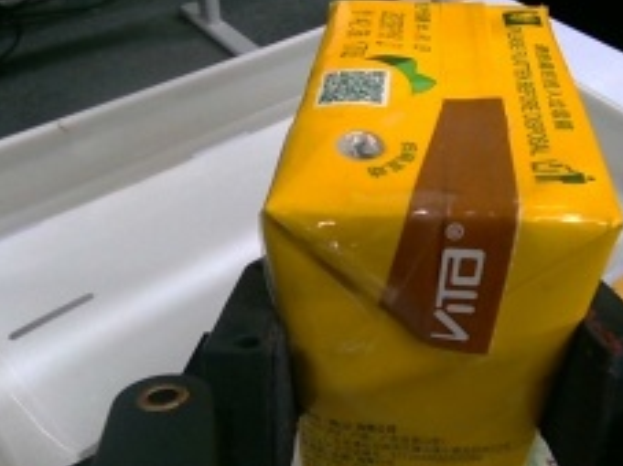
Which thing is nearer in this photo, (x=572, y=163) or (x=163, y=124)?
(x=572, y=163)

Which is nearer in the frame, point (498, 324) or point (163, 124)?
point (498, 324)

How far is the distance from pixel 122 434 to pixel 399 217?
3.8cm

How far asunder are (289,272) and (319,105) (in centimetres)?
2.4

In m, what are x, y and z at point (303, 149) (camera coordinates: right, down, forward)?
(-0.001, -0.010, 0.076)

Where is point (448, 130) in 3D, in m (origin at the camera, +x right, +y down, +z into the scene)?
(0.018, -0.013, 0.078)

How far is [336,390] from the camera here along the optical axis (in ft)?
0.273

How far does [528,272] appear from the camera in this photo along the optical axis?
0.228 ft

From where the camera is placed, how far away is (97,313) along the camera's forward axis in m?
0.252

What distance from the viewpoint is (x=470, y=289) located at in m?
0.071

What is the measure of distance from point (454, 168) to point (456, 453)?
0.044m

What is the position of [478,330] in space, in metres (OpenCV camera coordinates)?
(0.021, 0.012, 0.074)

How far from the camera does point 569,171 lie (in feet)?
0.232

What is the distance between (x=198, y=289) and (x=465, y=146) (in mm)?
202

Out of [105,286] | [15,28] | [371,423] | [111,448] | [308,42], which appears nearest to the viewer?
[111,448]

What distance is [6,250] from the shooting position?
0.275 metres

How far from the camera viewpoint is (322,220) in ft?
0.228

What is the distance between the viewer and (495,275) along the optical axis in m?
0.070

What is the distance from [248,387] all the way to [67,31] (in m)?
2.024

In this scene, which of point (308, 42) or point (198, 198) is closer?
point (198, 198)

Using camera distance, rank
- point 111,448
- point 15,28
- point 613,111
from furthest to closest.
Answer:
point 15,28
point 613,111
point 111,448

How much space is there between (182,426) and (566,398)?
0.052 metres

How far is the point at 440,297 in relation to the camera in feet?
0.237
